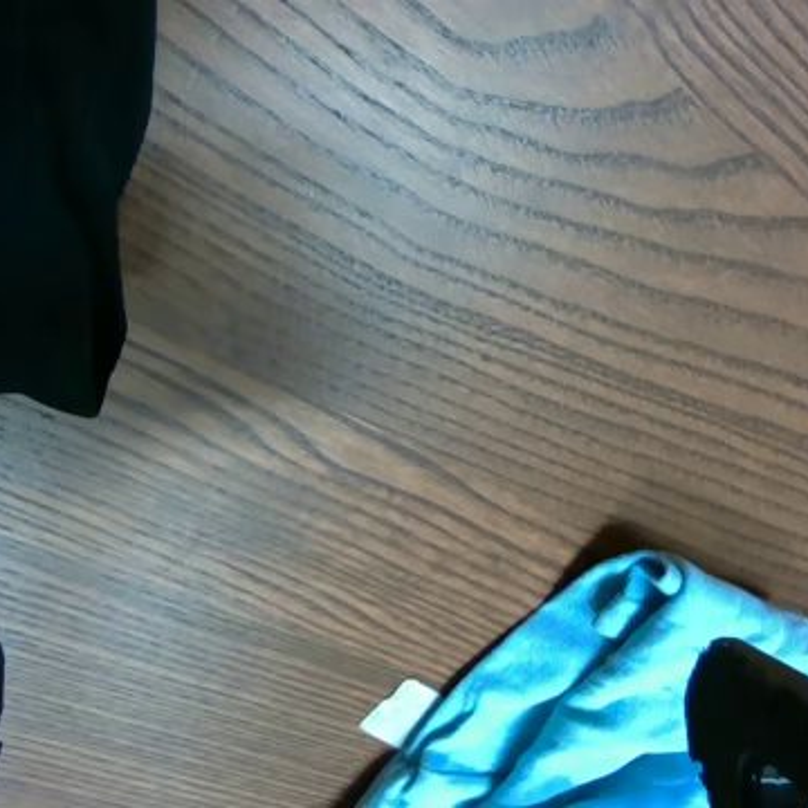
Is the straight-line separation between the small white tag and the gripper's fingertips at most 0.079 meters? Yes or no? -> No.
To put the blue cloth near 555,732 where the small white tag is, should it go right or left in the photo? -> Left.
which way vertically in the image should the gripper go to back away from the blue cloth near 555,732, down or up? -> Up.
